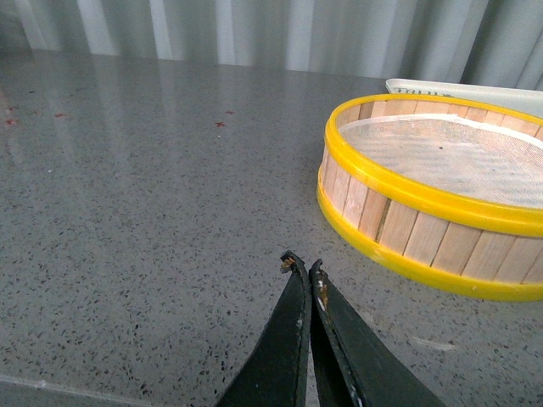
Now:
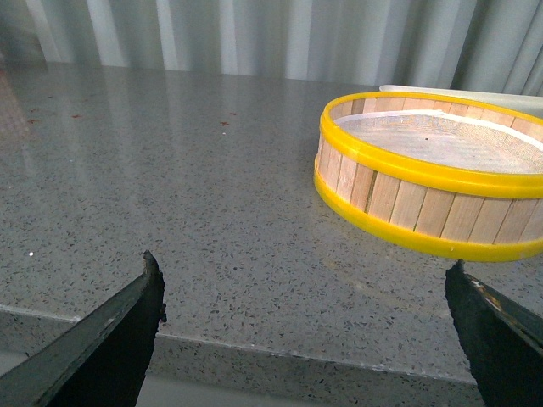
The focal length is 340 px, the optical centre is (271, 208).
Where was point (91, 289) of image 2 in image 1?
[61, 342]
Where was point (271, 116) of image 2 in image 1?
[270, 115]
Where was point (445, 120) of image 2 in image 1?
[461, 126]
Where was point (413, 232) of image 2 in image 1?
[430, 268]
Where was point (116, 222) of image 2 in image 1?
[96, 251]
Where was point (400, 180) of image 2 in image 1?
[418, 211]
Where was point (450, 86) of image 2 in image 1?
[462, 75]
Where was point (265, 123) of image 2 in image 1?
[263, 123]
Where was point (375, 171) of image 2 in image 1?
[389, 199]
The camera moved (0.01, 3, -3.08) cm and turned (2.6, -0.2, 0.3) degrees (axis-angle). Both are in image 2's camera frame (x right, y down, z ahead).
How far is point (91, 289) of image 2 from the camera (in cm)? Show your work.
In image 1: (61, 342)
Lens distortion: small
Without the rotation = (61, 342) rotated by (-2.6, 0.2, -0.3) degrees = (59, 361)
Shift in y = 361 − 289 = 72 px
Pixels from centre = 361 − 208 = 153 px
Depth = (focal length × move down − pixels from centre × move ahead) / shift = (340 × 3 − 153 × (-3.08)) / 72 = (1020 − (-471.24)) / 72 = 1491.24 / 72 = 20.7 cm
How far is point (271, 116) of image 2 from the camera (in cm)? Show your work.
In image 1: (270, 115)
Lens distortion: small
Without the rotation = (270, 115) rotated by (-2.6, 0.2, -0.3) degrees = (271, 131)
Shift in y = 131 − 116 = 15 px
Pixels from centre = 131 − 208 = -77 px
Depth = (focal length × move down − pixels from centre × move ahead) / shift = (340 × 3 − (-77) × (-3.08)) / 15 = (1020 − 237.16) / 15 = 782.84 / 15 = 52.2 cm
